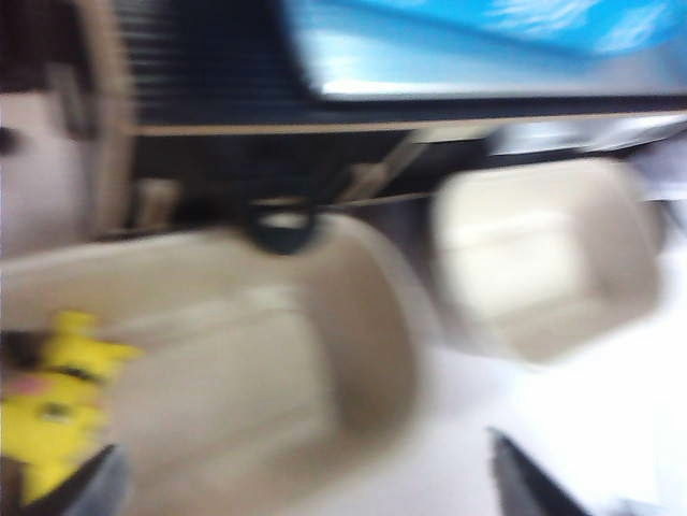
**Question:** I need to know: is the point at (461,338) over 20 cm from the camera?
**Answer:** Yes.

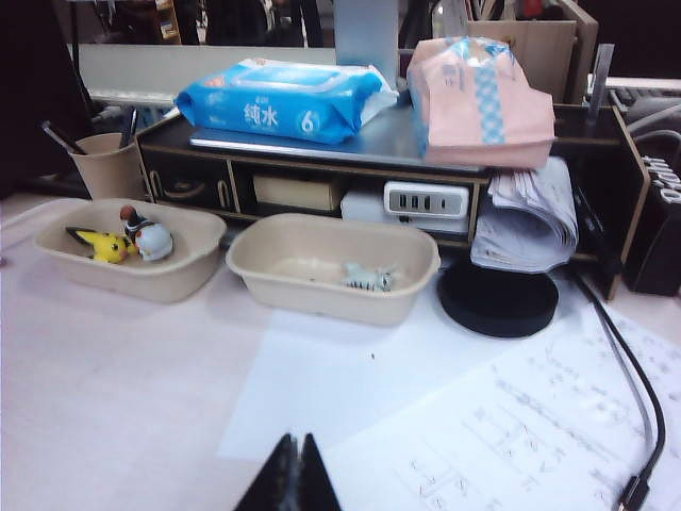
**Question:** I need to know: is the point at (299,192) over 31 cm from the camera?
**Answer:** Yes.

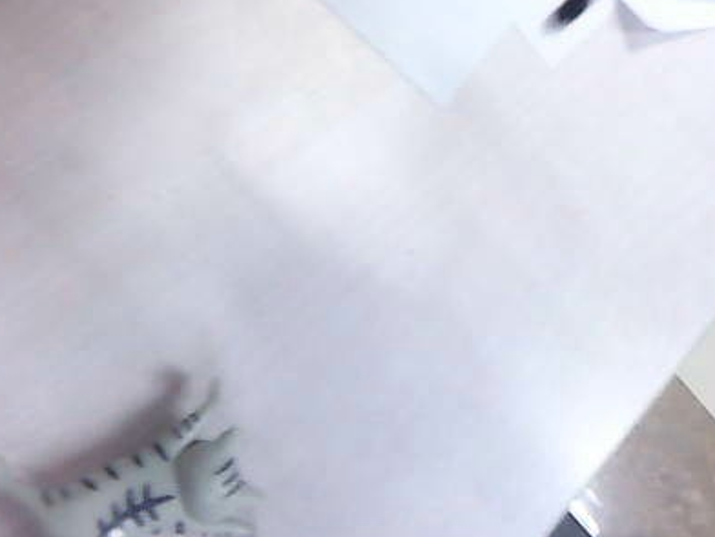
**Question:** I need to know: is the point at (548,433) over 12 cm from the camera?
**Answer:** Yes.

